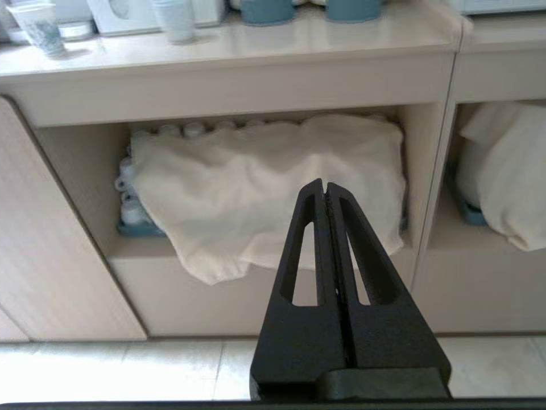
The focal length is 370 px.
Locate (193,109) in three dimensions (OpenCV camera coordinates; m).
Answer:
(-0.152, -0.184, 0.721)

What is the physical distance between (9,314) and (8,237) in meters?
0.386

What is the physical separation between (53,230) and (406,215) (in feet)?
2.939

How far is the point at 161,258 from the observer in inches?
39.63

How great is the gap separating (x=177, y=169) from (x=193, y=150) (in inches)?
2.93

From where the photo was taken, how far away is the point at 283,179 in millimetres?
922

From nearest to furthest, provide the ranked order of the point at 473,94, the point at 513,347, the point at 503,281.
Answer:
the point at 473,94 < the point at 503,281 < the point at 513,347

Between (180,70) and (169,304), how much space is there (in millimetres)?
721

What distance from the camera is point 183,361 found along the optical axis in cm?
120.0

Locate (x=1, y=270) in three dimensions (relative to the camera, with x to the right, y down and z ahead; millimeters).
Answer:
(-758, 185, 1066)

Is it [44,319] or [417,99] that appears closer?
[417,99]

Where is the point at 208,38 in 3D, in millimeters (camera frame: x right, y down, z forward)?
(-134, -347, 780)

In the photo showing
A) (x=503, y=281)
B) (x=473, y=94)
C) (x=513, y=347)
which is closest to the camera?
(x=473, y=94)

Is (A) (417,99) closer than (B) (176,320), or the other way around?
(A) (417,99)

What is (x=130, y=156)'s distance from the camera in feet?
3.561

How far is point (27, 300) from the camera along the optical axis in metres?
1.148

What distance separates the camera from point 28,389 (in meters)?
1.198

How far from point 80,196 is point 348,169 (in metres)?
0.660

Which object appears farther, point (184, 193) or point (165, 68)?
point (184, 193)

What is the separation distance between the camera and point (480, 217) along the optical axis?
37.05 inches

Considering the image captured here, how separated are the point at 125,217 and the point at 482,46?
3.092ft

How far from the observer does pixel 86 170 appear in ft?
3.129

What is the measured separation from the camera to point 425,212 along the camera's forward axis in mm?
837
